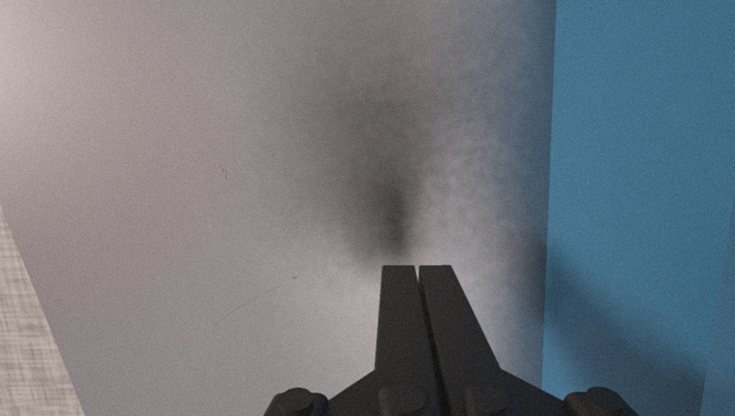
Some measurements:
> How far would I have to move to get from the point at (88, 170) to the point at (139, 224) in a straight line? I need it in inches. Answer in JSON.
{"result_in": 0.7}
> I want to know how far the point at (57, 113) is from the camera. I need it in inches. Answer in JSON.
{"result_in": 4.8}
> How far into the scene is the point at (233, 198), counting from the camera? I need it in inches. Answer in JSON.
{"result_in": 5.1}
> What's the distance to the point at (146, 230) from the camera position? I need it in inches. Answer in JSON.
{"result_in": 5.2}
